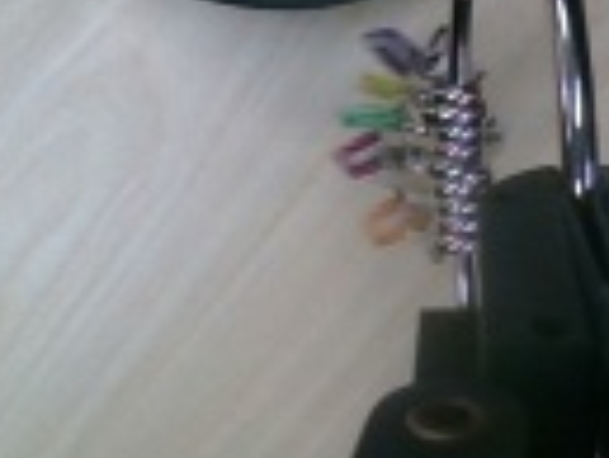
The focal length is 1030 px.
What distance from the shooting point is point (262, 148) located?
1.025 ft

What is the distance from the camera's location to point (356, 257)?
31.7 cm

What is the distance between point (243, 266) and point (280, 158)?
0.115 feet

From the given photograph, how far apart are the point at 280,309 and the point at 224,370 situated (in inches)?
1.02

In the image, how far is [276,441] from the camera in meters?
0.33

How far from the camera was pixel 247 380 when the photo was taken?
0.33 m

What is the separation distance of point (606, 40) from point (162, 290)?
0.15 meters

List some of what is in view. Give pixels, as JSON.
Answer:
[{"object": "keys", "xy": [394, 144]}, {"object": "ring", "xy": [535, 25]}]

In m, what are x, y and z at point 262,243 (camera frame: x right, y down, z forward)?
(-0.011, 0.004, 0.318)

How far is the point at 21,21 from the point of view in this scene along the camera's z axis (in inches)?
12.21

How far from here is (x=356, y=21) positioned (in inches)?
11.96

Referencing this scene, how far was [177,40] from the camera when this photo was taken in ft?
1.01

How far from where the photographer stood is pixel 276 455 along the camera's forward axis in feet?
1.08

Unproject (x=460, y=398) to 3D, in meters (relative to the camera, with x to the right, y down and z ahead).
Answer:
(0.011, 0.012, 0.073)

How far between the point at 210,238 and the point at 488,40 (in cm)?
10.3
